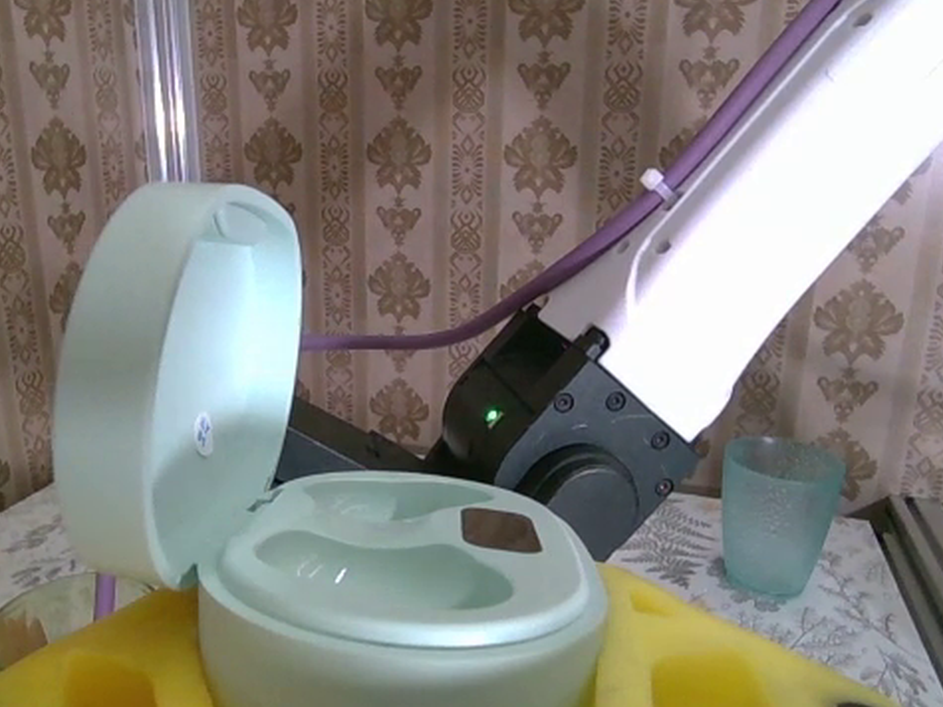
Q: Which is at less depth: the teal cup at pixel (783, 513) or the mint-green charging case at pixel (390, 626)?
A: The mint-green charging case.
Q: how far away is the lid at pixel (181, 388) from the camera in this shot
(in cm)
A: 7.5 centimeters.
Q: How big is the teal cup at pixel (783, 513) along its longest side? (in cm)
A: 11.6 centimeters.
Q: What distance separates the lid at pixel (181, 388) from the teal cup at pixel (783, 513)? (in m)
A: 0.531 meters.
